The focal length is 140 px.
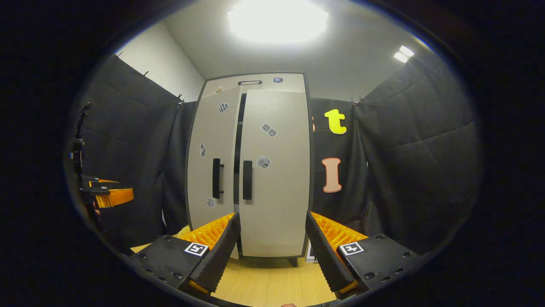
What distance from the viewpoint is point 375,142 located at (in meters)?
0.840

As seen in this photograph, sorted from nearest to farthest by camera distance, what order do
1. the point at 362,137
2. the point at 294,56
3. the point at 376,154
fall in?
the point at 376,154 < the point at 362,137 < the point at 294,56

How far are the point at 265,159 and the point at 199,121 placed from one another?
35.0 cm

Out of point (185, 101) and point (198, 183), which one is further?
point (185, 101)

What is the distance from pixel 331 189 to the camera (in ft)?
3.401

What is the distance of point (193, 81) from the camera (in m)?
1.440

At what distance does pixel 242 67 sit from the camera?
4.858 feet

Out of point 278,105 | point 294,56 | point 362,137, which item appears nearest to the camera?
point 278,105

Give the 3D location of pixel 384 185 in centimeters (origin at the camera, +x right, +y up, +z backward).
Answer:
(81.9, -24.3, -73.6)

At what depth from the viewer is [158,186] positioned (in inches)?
33.52

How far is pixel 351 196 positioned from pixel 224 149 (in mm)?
1106

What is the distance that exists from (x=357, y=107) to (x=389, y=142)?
57.3cm

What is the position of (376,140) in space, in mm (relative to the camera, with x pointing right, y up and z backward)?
(795, 137, -832)

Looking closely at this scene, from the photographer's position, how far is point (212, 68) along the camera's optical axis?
1.441 m

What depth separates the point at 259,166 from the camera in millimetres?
426

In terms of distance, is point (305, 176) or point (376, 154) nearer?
point (305, 176)

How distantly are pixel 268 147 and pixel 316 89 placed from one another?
1.225 m

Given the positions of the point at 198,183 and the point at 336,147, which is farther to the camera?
the point at 336,147

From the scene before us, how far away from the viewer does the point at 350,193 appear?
1.015 meters

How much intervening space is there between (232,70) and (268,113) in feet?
5.698

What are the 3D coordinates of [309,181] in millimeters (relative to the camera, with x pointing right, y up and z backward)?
(125, -99, -451)

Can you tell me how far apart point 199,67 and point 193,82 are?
0.965ft

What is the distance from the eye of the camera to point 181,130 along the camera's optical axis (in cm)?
107.8
